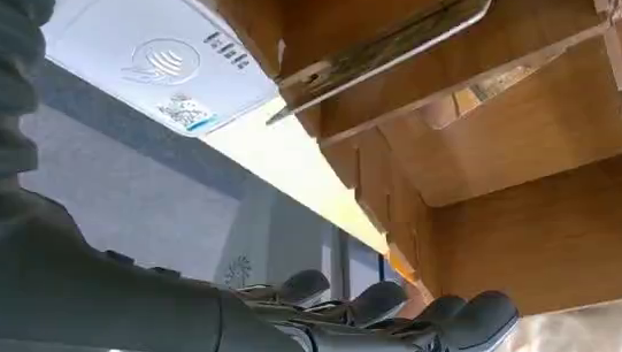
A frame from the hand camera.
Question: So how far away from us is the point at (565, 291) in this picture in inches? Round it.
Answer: 8

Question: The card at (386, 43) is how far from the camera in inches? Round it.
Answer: 6

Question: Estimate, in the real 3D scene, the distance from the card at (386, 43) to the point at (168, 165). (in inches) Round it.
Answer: 68

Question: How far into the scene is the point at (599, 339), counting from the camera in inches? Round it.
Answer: 23

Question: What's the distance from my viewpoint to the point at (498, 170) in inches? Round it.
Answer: 9

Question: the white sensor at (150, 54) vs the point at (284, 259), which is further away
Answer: point at (284, 259)

